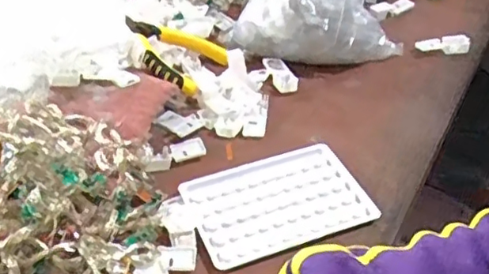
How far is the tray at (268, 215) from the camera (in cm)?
46.1
